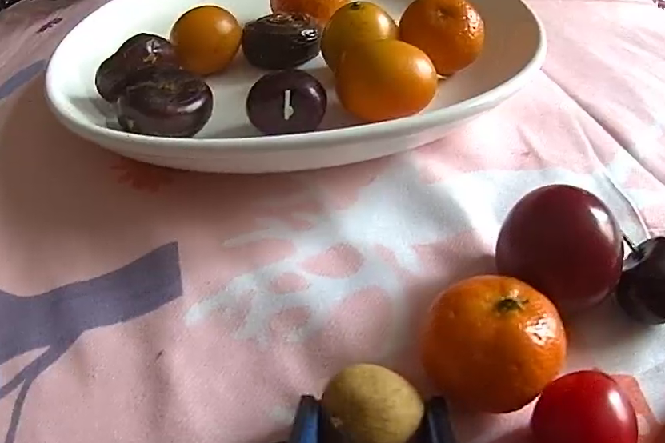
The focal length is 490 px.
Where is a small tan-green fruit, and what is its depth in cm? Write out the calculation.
Location: (372, 424)
Opposite edges: (323, 392), (412, 437)
Apparent size = √((412 − 323)² + (437 − 392)²) = 100 px
Physical size ≈ 2.3 cm
Distance from the camera = focal length × physical size / apparent size = 490 × 2.3 / 100 = 11.3 cm
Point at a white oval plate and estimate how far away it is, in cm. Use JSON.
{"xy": [498, 98], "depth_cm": 16.7}
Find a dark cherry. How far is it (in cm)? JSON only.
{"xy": [656, 280], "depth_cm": 13.5}
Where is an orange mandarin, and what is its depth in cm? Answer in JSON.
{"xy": [494, 342], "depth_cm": 11.3}
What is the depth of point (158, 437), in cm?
12.3
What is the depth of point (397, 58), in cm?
17.5
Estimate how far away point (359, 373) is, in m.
0.12
